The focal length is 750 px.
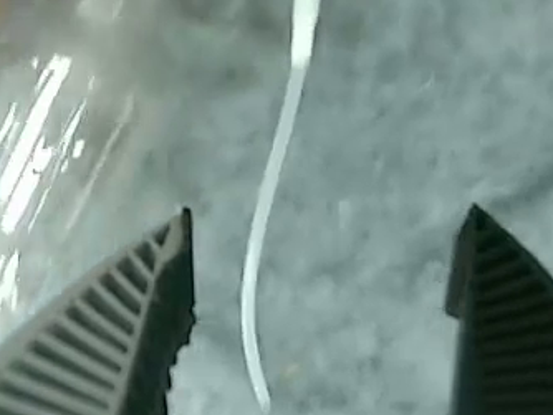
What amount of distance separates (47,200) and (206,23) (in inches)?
2.39

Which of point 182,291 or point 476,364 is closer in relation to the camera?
point 476,364

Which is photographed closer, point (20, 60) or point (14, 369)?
point (14, 369)

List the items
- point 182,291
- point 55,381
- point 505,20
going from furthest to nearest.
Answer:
point 505,20
point 182,291
point 55,381

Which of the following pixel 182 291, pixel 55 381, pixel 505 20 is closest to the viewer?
pixel 55 381

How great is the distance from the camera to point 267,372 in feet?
0.649

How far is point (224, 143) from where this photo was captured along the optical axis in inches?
7.18

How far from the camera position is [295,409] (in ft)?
0.655

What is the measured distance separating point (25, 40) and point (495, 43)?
0.109m

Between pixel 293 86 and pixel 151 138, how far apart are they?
38 mm

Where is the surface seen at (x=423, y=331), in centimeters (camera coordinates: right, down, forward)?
(3.7, 3.1, 19.0)

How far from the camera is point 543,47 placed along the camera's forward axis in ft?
0.544

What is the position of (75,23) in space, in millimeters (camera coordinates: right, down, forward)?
(-47, -43, 173)

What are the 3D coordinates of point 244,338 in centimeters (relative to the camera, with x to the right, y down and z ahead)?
(-0.8, 3.4, 19.6)

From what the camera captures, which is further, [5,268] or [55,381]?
[5,268]

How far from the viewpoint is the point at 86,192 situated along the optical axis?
0.618 feet

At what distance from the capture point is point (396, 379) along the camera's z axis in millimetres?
194

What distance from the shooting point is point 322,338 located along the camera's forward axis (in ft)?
0.635

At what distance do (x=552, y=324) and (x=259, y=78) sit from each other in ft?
0.318

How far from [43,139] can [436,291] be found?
10.4 centimetres

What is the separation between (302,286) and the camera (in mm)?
190

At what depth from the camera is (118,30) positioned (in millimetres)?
175
